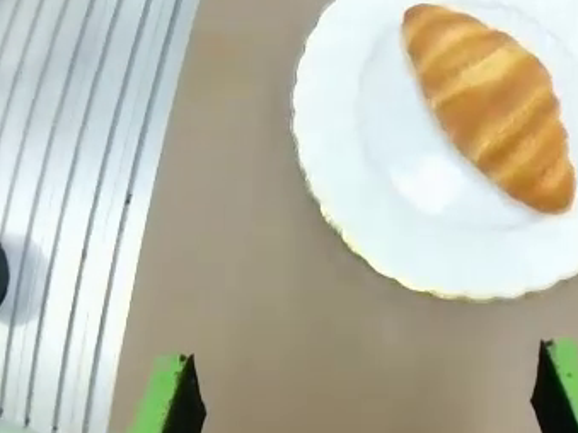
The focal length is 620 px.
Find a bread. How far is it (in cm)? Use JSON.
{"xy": [488, 91], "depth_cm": 31.9}
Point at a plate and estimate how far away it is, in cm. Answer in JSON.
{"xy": [396, 190], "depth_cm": 35.1}
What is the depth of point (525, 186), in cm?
32.8
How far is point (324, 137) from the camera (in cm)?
35.4
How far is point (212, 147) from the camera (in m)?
0.370
